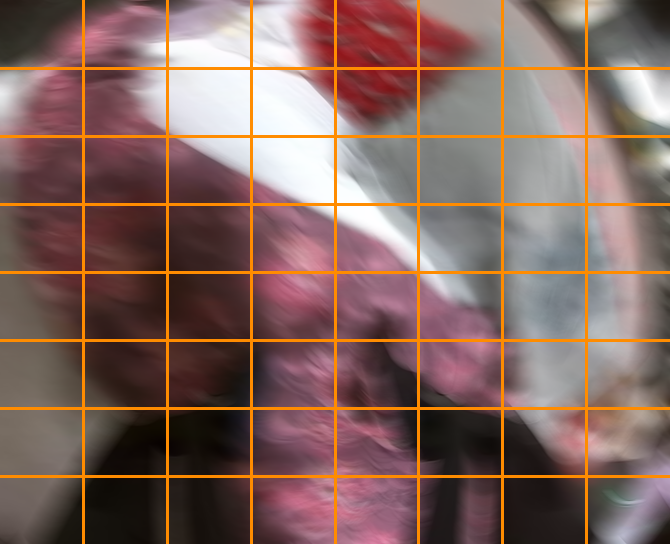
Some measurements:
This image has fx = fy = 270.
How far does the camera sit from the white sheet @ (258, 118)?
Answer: 20.7 cm
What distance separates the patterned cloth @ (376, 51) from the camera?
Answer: 29.6 cm
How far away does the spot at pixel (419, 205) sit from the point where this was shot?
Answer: 27.9 cm
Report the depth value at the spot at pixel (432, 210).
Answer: 27.8 cm
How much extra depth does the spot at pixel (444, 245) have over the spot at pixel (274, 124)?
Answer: 8.1 cm
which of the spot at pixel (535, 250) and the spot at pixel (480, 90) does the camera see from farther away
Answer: the spot at pixel (535, 250)
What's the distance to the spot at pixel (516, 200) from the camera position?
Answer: 24.0 cm
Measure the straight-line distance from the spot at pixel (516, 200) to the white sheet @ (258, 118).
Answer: 27.4 cm
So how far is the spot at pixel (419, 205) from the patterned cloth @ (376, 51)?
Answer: 25.3 cm
